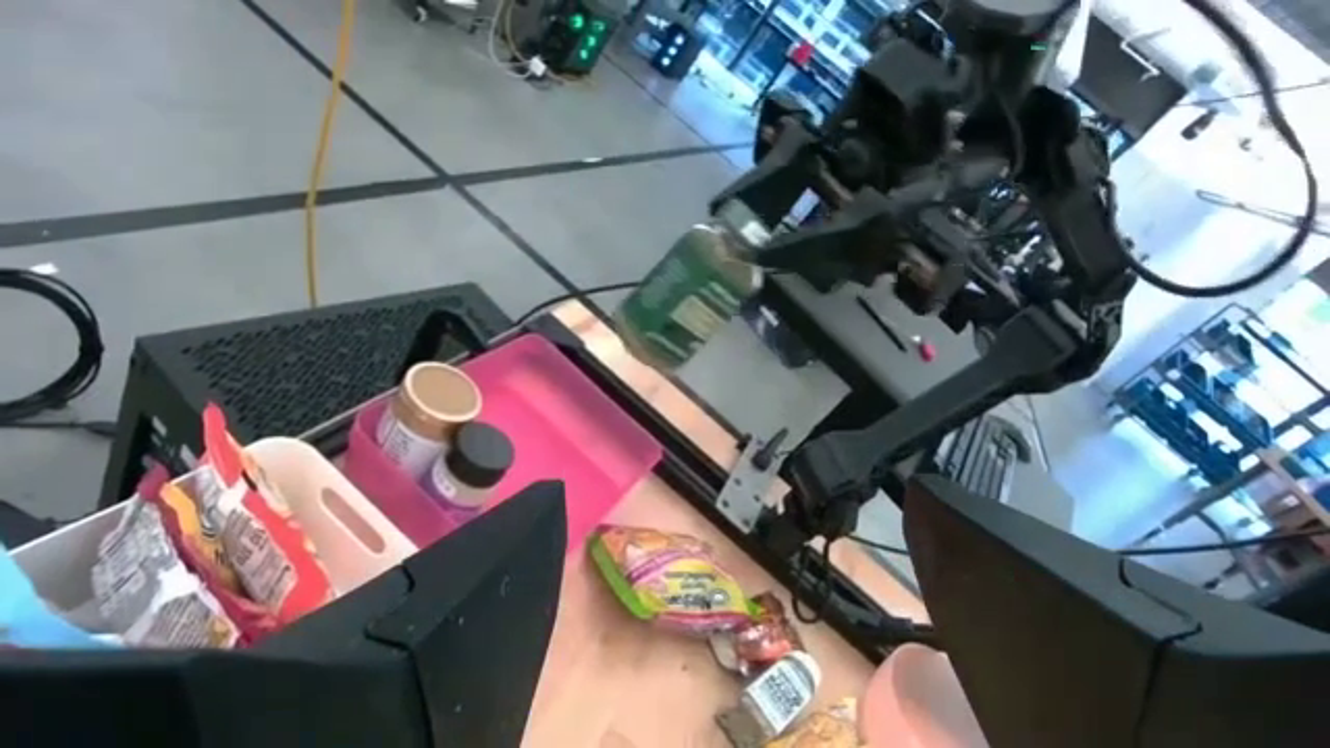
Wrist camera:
Input: Is the tan-lidded cup farther from the right or left edge of the photo?
Output: right
Input: Does the right side of the frame lie nearer to the tan-lidded cup than the left side does?
Output: no
